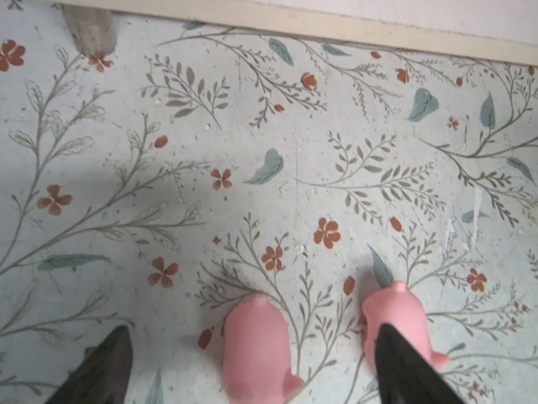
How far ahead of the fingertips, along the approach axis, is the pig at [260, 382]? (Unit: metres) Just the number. 0.022
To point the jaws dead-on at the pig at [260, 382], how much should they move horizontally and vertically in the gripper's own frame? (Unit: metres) right by 0.004, down by 0.053
